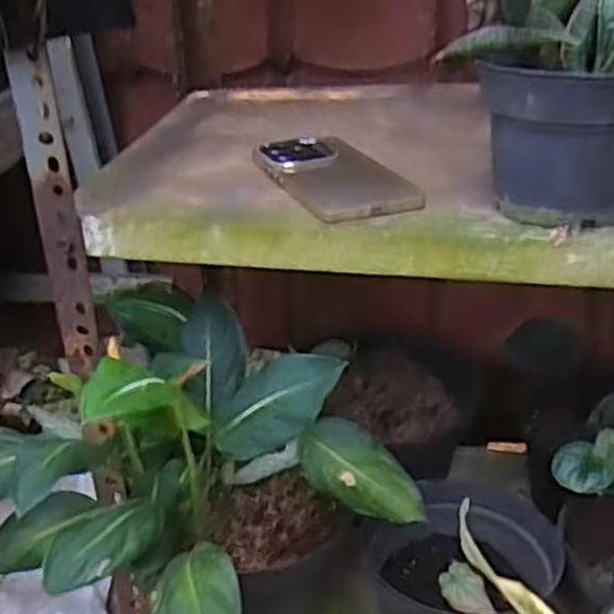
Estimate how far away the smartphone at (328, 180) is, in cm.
62.3
